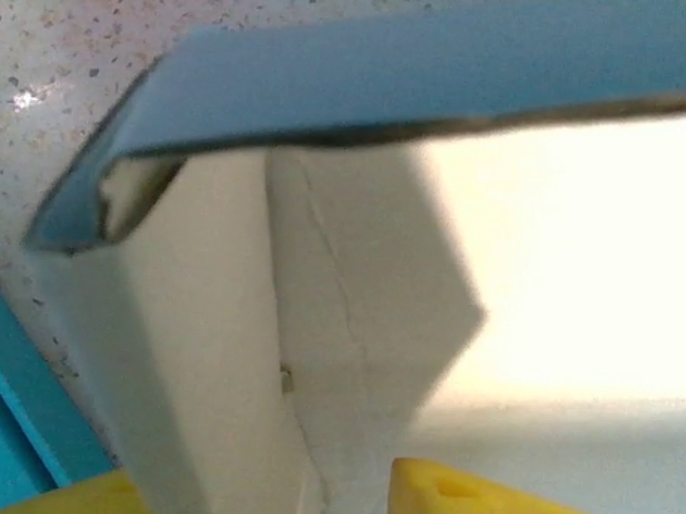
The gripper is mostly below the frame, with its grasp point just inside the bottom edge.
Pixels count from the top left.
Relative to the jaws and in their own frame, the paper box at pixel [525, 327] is 38 mm to the right, 22 mm up and 14 mm forward.
